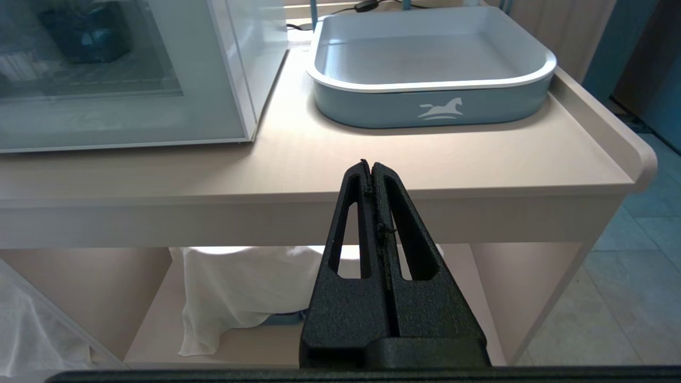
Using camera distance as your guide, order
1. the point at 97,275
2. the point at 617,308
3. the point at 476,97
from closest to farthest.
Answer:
1. the point at 476,97
2. the point at 97,275
3. the point at 617,308

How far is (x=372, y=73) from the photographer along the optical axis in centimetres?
59.3

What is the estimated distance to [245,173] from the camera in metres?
0.408

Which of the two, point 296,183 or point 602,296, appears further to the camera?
point 602,296

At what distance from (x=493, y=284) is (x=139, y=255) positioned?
819 millimetres

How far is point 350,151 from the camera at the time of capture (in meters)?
0.427

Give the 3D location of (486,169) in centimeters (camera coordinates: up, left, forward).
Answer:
(2.5, -16.2, 38.8)

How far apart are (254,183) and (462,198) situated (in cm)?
23.4

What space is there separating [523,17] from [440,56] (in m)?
0.451

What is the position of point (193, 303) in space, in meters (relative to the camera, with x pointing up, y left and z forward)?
(-0.233, 0.311, 0.721)

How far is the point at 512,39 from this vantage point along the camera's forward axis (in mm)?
573

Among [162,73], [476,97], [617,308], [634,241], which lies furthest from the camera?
[634,241]

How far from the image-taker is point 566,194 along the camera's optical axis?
0.382 metres

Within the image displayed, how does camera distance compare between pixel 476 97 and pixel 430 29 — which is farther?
pixel 430 29

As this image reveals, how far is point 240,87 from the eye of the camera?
0.403 metres

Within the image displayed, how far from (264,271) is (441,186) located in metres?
0.423

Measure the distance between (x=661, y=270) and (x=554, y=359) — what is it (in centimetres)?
59.8

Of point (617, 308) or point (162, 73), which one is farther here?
point (617, 308)

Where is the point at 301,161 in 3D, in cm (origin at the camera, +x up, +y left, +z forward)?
(3.7, 4.8, 41.8)

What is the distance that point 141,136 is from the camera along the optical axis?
1.403ft

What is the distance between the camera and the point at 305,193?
0.378 metres

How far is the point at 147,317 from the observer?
0.822 meters

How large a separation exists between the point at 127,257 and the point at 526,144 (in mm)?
817
